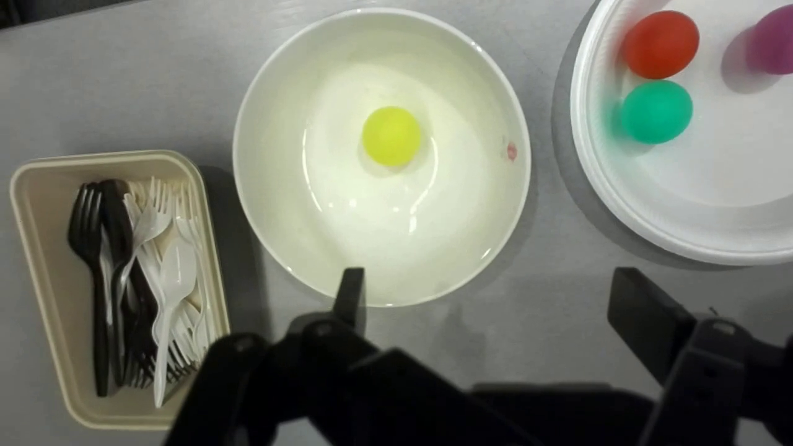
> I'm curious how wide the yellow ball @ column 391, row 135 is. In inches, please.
around 1.5 inches
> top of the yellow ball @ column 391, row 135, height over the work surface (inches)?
around 1.8 inches
